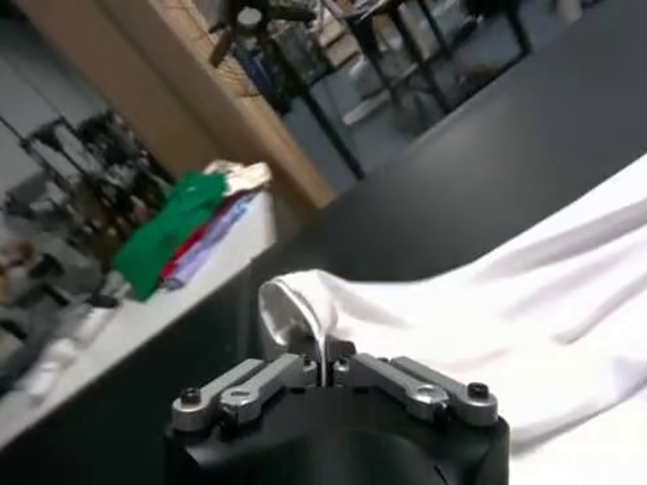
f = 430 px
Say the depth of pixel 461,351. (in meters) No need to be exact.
Approx. 0.27 meters.
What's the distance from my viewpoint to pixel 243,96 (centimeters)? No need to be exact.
Approx. 152 centimeters.
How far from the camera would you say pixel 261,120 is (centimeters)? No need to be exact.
Approx. 173 centimeters.
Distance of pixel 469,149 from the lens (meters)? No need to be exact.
Approx. 0.49 meters.
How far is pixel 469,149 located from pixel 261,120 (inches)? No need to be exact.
Approx. 54 inches.
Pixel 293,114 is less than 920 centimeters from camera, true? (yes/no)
Yes.
